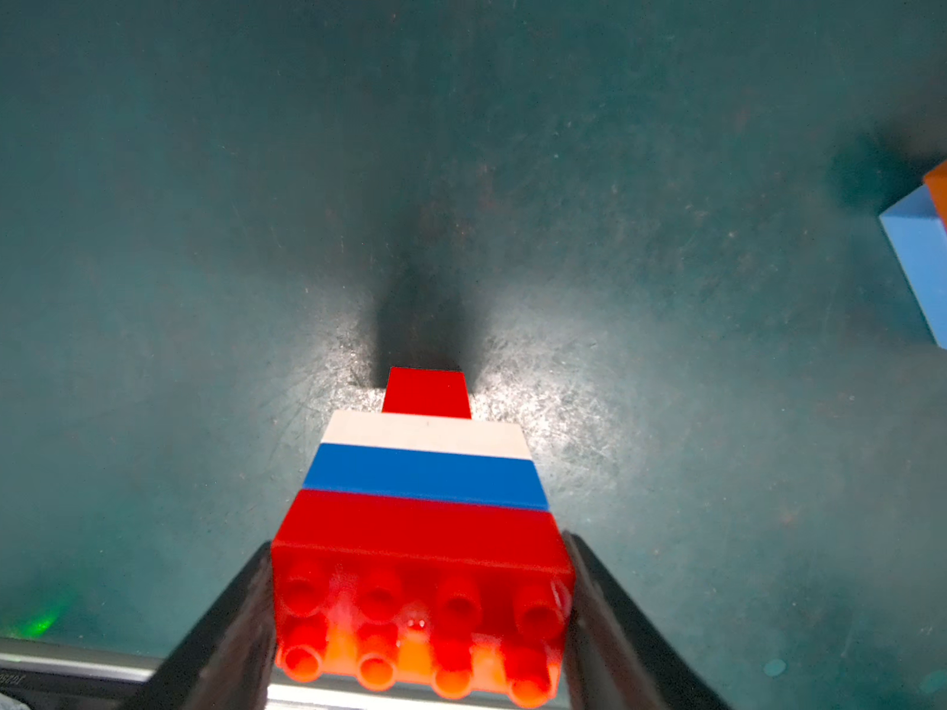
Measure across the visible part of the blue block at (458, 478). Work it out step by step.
Actual span ≈ 5.6 cm
Edge pixels: (311, 466), (541, 485)
Span in pixels = √((541 - 311)² + (485 - 466)²) = 231 px
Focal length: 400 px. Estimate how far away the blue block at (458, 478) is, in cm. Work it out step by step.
Depth = focal length · actual span / span in pixels = 400 · 5.6 / 231 = 9.7 cm
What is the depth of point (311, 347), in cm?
17.0
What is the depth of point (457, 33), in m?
0.133
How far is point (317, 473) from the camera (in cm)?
9.6
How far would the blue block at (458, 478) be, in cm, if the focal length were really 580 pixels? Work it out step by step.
Depth = focal length · actual span / span in pixels = 580 · 5.6 / 231 = 14.1 cm
